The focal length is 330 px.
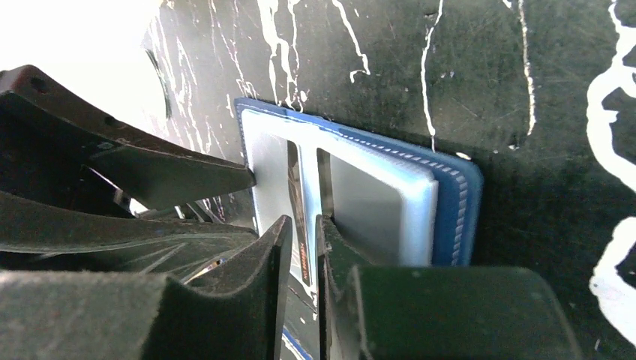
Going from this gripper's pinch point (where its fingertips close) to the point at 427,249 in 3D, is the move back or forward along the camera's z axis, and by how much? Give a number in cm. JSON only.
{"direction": "back", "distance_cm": 4.4}

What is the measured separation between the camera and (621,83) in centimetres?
6.2

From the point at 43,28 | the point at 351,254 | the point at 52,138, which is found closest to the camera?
the point at 351,254

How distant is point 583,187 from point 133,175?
0.198m

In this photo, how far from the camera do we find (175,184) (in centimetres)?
19.4

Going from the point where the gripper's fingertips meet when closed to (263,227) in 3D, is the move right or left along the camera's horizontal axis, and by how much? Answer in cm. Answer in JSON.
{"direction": "left", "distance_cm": 3.1}

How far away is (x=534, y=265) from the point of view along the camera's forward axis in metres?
0.088

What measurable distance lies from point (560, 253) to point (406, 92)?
6.1 centimetres

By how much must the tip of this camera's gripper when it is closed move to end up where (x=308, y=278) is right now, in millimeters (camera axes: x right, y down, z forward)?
(2, 39, 44)

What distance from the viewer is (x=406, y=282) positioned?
33 mm

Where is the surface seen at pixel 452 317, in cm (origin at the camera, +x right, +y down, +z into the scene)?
(1.3, 1.3, 3.1)

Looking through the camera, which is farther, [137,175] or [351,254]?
[137,175]

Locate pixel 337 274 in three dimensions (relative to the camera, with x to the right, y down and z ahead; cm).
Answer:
(0.4, 2.2, 7.8)

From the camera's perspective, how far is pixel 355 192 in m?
0.125

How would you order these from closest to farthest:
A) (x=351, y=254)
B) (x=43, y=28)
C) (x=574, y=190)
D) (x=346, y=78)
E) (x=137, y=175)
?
(x=574, y=190)
(x=351, y=254)
(x=346, y=78)
(x=137, y=175)
(x=43, y=28)

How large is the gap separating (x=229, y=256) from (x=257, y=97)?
0.298 feet

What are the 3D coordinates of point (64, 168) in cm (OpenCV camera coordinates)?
(-12.9, -0.8, 16.4)

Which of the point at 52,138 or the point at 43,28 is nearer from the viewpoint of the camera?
the point at 52,138

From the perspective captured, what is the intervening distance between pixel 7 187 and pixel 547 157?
7.60 inches

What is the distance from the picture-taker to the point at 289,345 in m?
0.294

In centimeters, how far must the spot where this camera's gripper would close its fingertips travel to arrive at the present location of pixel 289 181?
3.0

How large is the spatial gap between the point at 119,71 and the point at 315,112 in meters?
0.621

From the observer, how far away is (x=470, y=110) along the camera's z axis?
0.088 m

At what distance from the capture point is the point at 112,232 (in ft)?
0.461

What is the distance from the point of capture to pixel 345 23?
0.373 ft

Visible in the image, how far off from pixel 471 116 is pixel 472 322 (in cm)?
7.1

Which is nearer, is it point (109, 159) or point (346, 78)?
point (346, 78)
